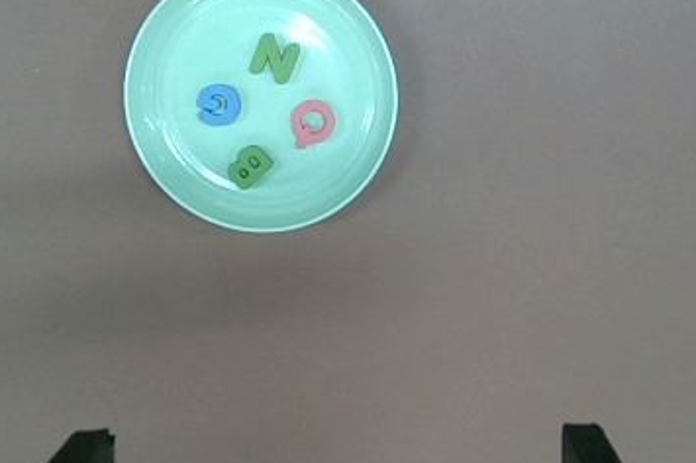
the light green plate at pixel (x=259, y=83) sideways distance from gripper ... 8cm left.
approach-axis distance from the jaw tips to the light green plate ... 42cm.
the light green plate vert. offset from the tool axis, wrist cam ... 7cm up.
